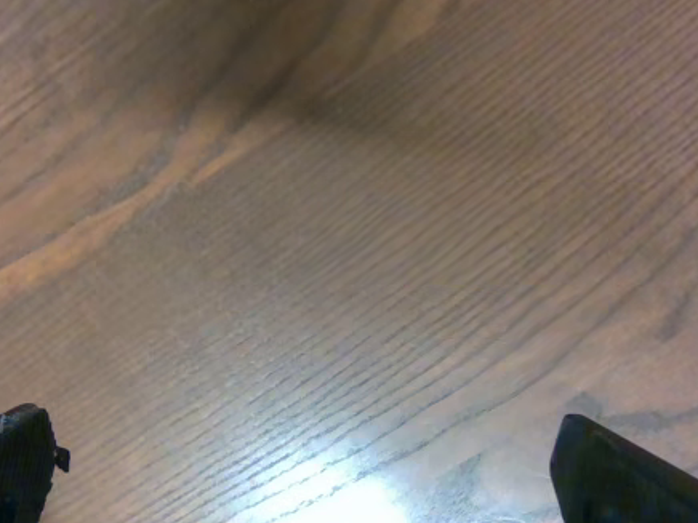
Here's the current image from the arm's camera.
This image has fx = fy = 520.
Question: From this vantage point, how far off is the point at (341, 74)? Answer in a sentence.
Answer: The point at (341, 74) sits 24.2 centimeters from the camera.

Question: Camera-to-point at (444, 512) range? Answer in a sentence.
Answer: Along the camera's viewing axis, the point at (444, 512) is 25.2 centimeters out.

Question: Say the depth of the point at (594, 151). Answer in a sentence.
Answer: From the lens, the point at (594, 151) is about 24.6 centimeters away.

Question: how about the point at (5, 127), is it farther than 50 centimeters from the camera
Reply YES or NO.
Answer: NO

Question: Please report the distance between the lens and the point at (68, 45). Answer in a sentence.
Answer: The z-distance from the camera to the point at (68, 45) is 23.9 centimeters.

